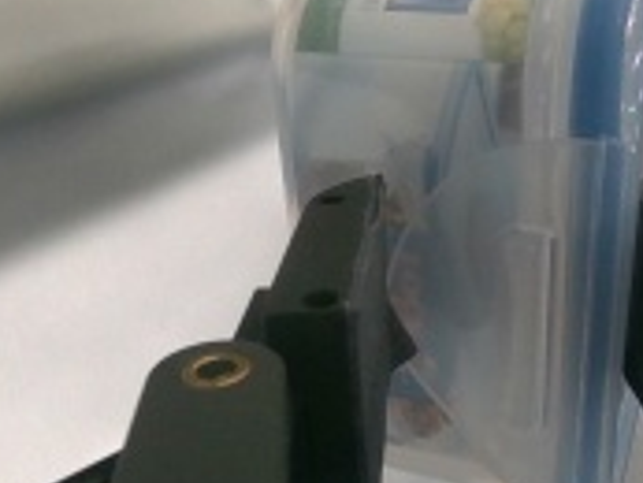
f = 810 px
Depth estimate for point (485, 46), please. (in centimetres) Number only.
10.3
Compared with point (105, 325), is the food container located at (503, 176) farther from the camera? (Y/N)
N.
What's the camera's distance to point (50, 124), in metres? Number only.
0.287
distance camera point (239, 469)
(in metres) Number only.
0.064
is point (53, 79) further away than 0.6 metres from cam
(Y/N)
N.
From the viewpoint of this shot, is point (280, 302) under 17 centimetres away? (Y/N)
Y.
